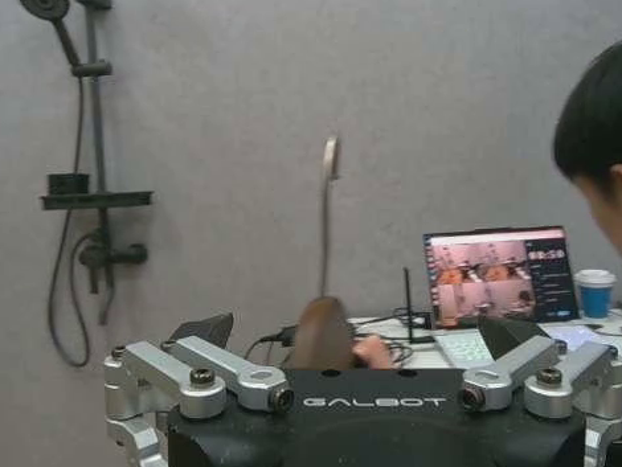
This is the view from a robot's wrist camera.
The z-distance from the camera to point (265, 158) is 1.49 m.
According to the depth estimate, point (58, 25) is 1.38 m from the camera.
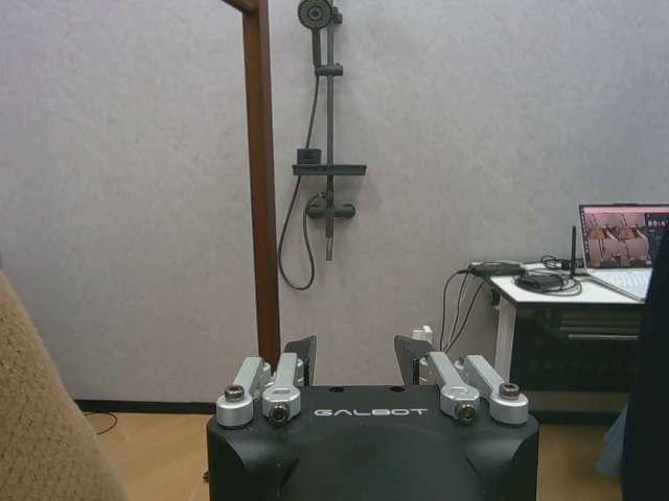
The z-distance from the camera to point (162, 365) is 1.89 m.
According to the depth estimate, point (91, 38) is 1.61 m from the camera.
